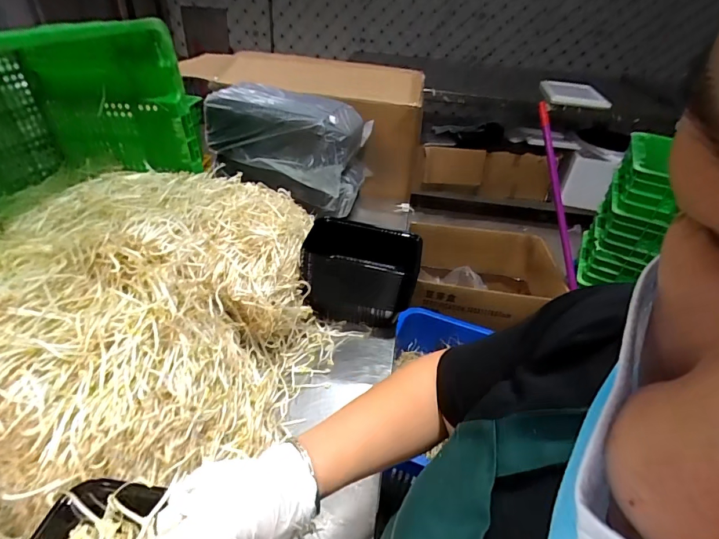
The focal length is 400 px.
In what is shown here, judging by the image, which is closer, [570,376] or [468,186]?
[570,376]

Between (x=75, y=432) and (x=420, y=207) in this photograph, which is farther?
(x=420, y=207)

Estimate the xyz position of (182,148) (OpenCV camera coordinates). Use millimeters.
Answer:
(-337, -231, 764)

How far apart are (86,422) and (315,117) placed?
64.5 cm

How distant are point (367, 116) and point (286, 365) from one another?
669 millimetres

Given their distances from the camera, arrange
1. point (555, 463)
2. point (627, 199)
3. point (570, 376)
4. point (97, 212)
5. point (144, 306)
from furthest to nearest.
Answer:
1. point (627, 199)
2. point (97, 212)
3. point (144, 306)
4. point (570, 376)
5. point (555, 463)

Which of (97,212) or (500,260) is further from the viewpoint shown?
(500,260)

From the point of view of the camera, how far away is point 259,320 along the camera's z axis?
57.4 cm

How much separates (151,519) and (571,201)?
2690 millimetres

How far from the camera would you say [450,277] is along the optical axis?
5.319ft

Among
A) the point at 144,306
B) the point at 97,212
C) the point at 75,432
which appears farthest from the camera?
the point at 97,212

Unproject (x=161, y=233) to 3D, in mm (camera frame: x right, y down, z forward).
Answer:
(-270, -49, 547)

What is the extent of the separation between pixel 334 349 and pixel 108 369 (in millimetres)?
311

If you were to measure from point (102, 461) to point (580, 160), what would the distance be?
263.2 cm

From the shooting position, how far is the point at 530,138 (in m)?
2.454

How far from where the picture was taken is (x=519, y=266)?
5.486 ft

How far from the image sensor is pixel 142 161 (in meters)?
0.802

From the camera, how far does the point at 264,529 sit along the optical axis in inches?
10.28

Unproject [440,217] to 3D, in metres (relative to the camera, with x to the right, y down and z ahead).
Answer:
(0.538, -0.349, 2.668)

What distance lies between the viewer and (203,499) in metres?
0.272

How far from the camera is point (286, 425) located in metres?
0.520

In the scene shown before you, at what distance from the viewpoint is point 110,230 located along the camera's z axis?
1.818 ft

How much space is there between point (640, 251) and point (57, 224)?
1.336 m
